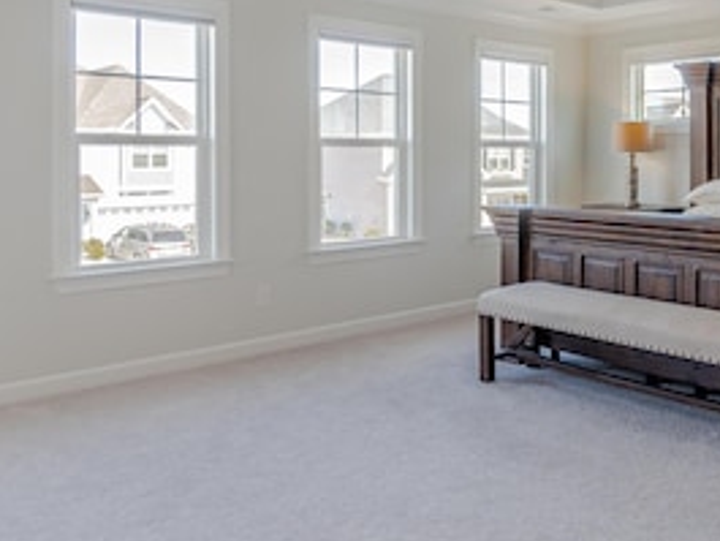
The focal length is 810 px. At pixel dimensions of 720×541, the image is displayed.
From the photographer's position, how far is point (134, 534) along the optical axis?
2968mm

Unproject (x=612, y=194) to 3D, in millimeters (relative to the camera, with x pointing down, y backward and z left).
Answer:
(-676, -6936, -2263)

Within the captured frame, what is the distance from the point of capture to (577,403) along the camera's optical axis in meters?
4.02

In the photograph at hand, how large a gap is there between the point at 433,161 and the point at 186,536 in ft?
12.4

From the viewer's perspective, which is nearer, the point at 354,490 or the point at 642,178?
the point at 354,490

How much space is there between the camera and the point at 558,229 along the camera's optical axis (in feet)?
14.9

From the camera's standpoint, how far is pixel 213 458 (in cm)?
362

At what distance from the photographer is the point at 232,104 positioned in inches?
202

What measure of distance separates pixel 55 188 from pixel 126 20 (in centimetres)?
103

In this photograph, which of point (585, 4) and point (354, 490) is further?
point (585, 4)

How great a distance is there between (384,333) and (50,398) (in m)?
2.13

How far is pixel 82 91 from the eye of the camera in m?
4.70

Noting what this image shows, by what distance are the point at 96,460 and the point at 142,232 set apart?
66.4 inches

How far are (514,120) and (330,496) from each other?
14.2 ft

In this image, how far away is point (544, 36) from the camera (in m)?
6.66

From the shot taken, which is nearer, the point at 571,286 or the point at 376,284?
the point at 571,286

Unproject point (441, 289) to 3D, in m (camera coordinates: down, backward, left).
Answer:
(0.13, -6.29, -0.66)

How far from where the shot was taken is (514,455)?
135 inches

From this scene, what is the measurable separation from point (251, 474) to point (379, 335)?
2.43m

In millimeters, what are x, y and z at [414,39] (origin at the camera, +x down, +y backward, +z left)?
(-1704, -5848, -418)

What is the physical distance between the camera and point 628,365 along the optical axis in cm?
409

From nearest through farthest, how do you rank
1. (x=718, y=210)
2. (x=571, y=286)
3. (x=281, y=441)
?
1. (x=281, y=441)
2. (x=571, y=286)
3. (x=718, y=210)

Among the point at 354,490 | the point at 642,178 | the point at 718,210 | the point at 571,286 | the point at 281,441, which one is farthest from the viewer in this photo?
the point at 642,178
